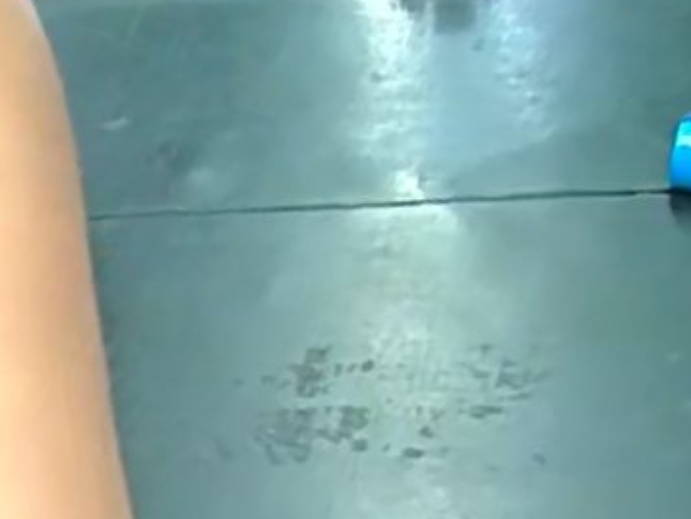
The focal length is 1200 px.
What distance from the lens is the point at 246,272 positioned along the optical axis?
0.787 ft

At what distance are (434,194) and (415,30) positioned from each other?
0.075 metres

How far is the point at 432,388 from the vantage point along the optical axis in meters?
0.214

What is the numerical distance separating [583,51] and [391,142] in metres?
0.063

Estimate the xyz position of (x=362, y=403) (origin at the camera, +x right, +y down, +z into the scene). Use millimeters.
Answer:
(3, 26, 213)

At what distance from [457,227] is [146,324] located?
0.068 meters

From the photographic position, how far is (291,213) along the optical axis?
25.6 cm

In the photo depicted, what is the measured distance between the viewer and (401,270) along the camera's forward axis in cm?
24.0

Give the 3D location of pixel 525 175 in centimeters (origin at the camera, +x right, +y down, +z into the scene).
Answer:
(4.0, -1.9, 26.3)

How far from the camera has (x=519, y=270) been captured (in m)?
0.241

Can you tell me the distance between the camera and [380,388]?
8.46 inches

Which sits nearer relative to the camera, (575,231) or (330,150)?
(575,231)

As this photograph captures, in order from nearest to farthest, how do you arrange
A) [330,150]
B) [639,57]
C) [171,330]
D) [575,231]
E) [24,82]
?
[24,82], [171,330], [575,231], [330,150], [639,57]

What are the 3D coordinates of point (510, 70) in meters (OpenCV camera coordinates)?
(0.041, -0.047, 0.296)

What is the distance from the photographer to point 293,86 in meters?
0.295

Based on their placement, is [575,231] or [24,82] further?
[575,231]

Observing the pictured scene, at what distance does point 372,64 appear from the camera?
0.989 feet

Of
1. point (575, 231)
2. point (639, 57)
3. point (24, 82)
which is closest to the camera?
point (24, 82)

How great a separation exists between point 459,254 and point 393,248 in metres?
0.014

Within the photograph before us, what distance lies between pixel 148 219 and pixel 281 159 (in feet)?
0.115

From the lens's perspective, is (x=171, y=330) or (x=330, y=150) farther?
(x=330, y=150)

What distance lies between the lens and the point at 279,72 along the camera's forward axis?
304 mm

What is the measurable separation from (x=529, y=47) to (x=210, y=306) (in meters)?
0.122
